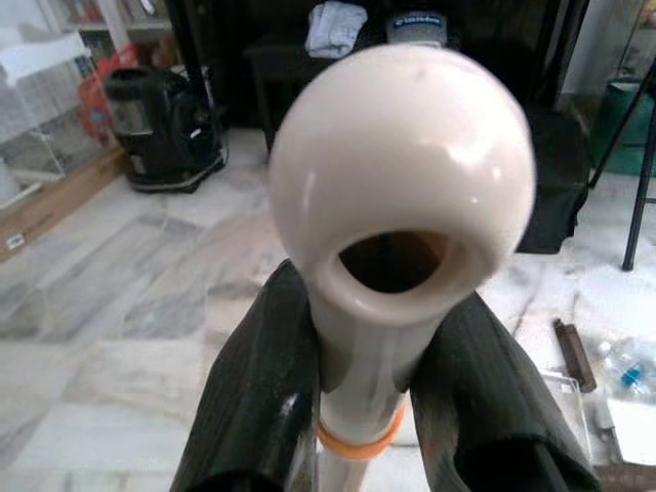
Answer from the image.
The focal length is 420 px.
Measured from the camera, the surface at (146, 437) is 31.7 inches away.
The depth of the surface at (619, 265) is 42.8 inches.
In camera coordinates, the surface at (564, 397) has a depth of 32.2 inches.
The camera sees the surface at (587, 365) at a depth of 33.2 inches.
